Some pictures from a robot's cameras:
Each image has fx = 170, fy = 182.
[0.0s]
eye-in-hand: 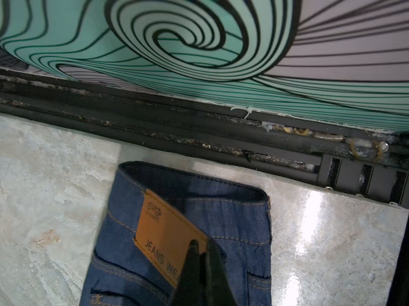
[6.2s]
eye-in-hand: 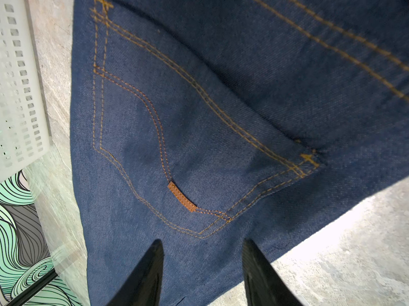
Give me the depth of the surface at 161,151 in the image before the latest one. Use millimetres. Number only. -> 206
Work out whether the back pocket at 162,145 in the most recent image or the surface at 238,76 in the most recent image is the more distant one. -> back pocket at 162,145 in the most recent image
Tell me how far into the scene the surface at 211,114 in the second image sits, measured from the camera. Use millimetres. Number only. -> 111
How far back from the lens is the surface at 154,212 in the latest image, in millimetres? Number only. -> 172
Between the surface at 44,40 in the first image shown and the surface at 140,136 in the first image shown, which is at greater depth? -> surface at 140,136 in the first image shown
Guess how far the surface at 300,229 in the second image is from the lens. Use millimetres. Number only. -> 114
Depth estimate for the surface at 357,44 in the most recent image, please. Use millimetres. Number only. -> 76
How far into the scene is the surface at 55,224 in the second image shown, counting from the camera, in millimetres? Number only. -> 440
